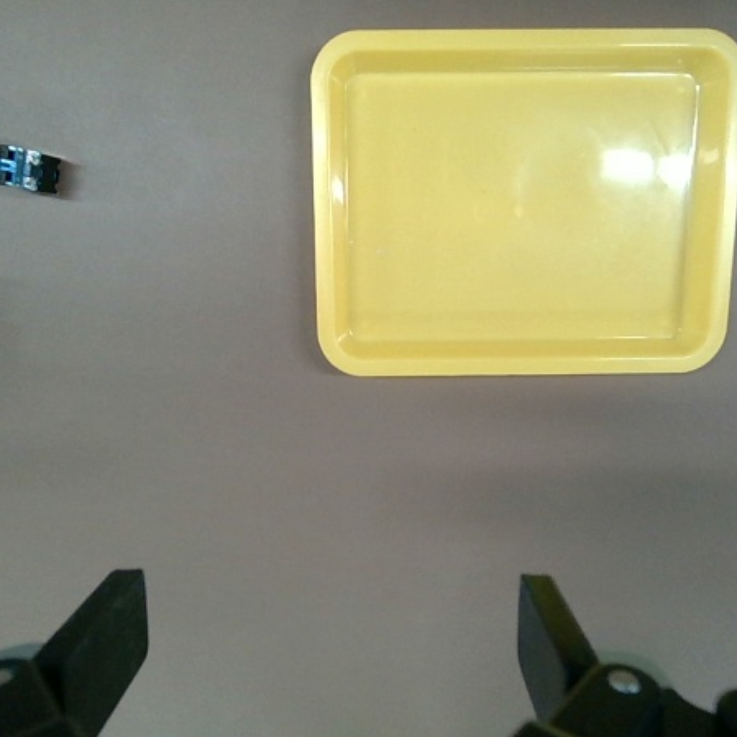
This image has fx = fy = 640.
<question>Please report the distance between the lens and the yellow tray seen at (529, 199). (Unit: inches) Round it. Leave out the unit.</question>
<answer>21</answer>
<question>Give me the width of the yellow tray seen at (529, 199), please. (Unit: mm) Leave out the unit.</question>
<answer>335</answer>
